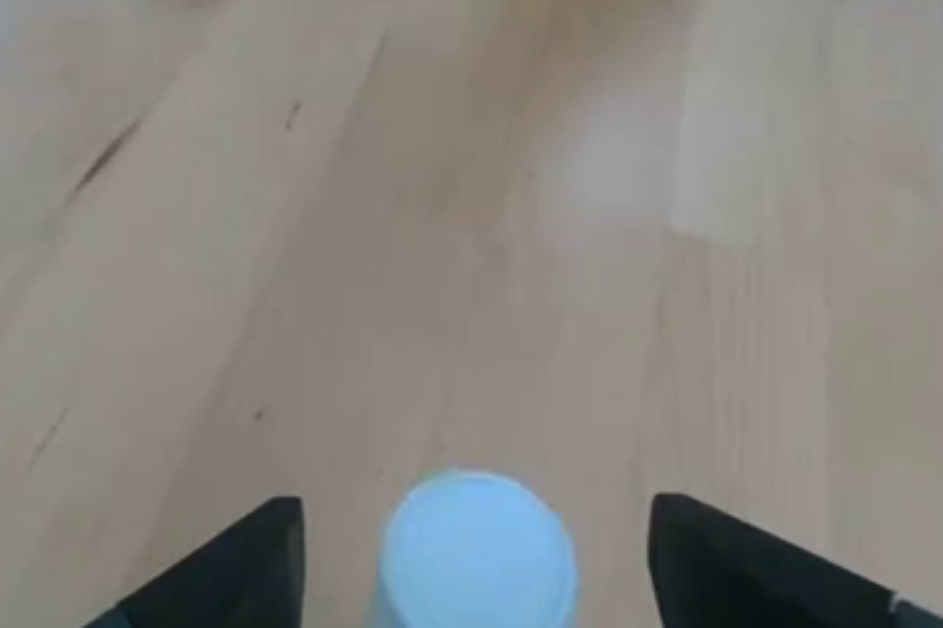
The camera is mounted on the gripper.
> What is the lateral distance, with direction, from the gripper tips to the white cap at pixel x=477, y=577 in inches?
0.1 inches left
